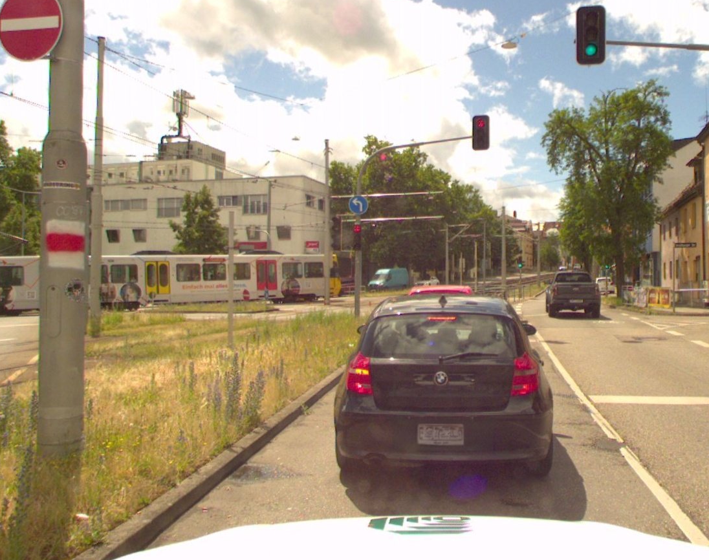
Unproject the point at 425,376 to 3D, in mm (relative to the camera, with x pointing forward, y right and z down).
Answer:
(4452, 525, 678)

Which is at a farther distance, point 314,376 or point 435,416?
point 314,376

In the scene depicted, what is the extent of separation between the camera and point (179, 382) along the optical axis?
8.80m

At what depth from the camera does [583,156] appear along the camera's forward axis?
1490 inches

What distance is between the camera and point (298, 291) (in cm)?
4527

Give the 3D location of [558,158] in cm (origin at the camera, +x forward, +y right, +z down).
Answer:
(3698, 1246, -729)

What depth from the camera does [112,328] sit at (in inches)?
847

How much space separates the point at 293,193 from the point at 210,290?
98.3 ft

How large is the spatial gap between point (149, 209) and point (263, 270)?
3783 centimetres

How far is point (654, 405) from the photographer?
733 centimetres

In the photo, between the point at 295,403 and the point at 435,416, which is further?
the point at 295,403

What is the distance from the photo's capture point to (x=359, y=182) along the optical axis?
77390 mm

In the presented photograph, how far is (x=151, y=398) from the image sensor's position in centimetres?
725

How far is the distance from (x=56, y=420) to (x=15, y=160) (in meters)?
81.9

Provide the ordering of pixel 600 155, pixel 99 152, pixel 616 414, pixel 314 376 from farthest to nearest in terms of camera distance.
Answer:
pixel 600 155
pixel 99 152
pixel 314 376
pixel 616 414

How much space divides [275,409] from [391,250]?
7285cm

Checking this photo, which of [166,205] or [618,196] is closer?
[618,196]

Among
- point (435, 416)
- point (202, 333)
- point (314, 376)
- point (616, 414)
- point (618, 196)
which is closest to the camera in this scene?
point (435, 416)

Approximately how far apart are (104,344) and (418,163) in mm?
62877

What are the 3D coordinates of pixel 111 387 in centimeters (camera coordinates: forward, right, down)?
(837, -307, 137)

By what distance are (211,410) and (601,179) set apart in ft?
110

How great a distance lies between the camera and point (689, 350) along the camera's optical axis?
1257cm

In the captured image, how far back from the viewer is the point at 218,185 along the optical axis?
2892 inches
